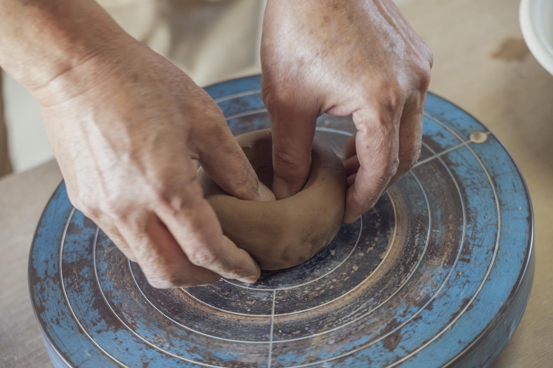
For the lump of clay versus the spot at pixel <231, 90>, closer to the camera is the lump of clay.
Relative to the camera, the spot at pixel <360, 237> sits at a depth of 433mm.
Seen from the camera, the spot at pixel <505, 281> lies at a depth of 388mm.
From the lens, the spot at pixel <545, 260> is about 448mm away.
distance from the lump of clay at <286, 215> to the spot at pixel <505, 281> is roughly 120mm
